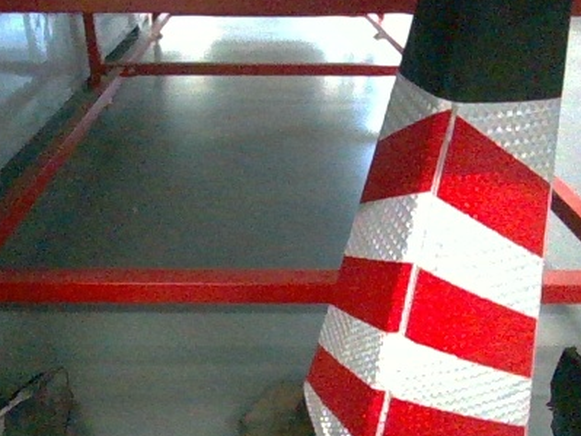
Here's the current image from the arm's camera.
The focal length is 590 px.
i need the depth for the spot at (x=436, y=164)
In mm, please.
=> 475 mm.
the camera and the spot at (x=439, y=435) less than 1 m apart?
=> Yes.
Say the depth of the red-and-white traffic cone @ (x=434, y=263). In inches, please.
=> 19.8 in.
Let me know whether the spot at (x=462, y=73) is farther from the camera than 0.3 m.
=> Yes.
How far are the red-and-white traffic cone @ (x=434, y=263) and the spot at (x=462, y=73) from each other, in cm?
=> 15.4 cm.
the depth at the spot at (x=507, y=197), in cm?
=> 49.5 cm.
